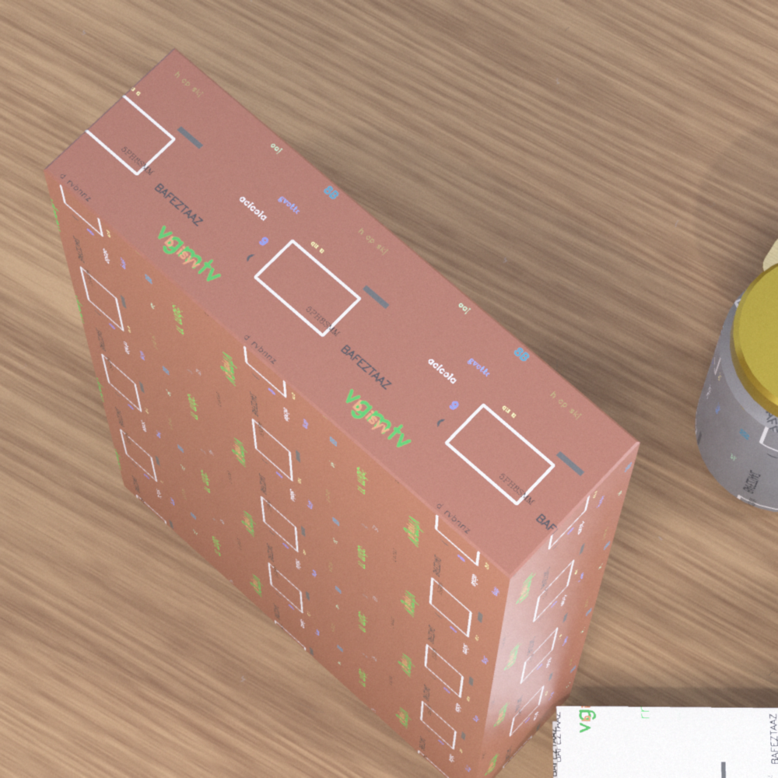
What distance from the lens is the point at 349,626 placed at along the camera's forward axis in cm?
103.5

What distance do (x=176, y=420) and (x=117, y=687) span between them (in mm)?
179

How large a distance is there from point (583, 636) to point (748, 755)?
0.344ft

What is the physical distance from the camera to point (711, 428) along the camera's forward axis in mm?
1125

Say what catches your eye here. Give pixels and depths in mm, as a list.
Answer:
- box (337, 421): 837 mm

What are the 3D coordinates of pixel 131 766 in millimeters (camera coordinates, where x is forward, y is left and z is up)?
(1115, 105, -154)

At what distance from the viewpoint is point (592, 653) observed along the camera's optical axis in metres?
1.134

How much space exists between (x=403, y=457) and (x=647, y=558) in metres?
0.336

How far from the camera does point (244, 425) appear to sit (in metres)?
0.921

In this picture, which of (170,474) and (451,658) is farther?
(170,474)

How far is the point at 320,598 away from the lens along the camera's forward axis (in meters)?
1.037

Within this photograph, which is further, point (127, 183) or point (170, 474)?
point (170, 474)

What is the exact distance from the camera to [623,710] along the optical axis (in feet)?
3.602

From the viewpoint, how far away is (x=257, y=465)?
0.951 metres

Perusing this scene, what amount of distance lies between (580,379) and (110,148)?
360 mm

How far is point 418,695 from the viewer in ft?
3.399

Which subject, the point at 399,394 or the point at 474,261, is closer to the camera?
the point at 399,394

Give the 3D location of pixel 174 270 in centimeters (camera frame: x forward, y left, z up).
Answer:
(85.4, 6.7, 3.7)
